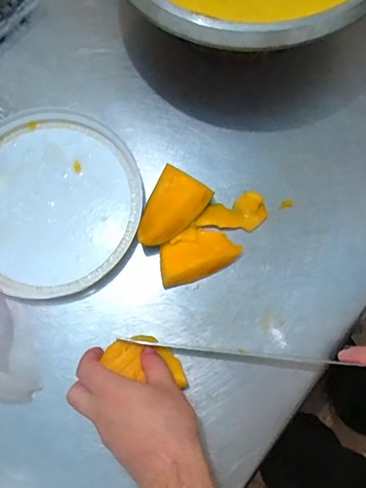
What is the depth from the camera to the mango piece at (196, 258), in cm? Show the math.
Edges: (162, 284), (242, 247)
True size across the line of sight: about 9.1 cm
Size in the image = sqrt((242 - 162)^2 + (284 - 247)^2) = 88 px
Focal length: about 440 px
Distance from the camera = focal length * true size / size in the image = 440 * 9.1 / 88 = 45.5 cm
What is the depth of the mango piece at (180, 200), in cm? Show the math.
Edges: (187, 173), (146, 246)
True size across the line of sight: about 8.8 cm
Size in the image = sqrt((187 - 146)^2 + (246 - 173)^2) = 84 px
Distance from the camera = focal length * true size / size in the image = 440 * 8.8 / 84 = 46.1 cm
